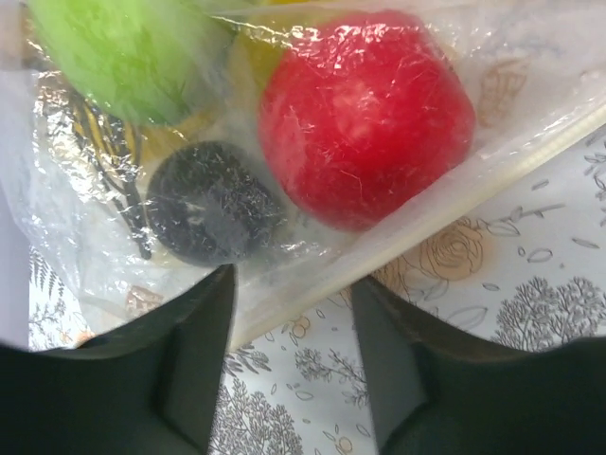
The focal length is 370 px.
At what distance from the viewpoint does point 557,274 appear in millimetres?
142

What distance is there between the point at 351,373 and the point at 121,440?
14.5 cm

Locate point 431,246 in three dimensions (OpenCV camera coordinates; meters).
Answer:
(0.061, 0.007, 0.168)

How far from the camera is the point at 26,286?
0.418 metres

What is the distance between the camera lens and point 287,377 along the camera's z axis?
0.211 meters

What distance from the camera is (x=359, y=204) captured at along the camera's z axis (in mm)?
121

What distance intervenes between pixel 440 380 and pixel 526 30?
0.498 feet

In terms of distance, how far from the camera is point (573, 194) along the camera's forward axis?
0.139 metres

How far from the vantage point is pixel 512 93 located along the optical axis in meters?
0.150

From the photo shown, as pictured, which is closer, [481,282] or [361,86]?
[361,86]

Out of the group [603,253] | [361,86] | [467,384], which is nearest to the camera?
[467,384]

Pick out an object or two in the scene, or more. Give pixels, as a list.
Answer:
- bag (312,218)
- green apple (124,52)

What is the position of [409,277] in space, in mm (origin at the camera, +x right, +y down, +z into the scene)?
(53, 22, 173)

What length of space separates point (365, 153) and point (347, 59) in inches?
1.10

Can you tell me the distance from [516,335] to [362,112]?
113 mm

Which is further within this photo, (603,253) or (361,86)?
(603,253)

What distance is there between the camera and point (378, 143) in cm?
10.8

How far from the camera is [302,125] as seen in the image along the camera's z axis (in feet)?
0.376
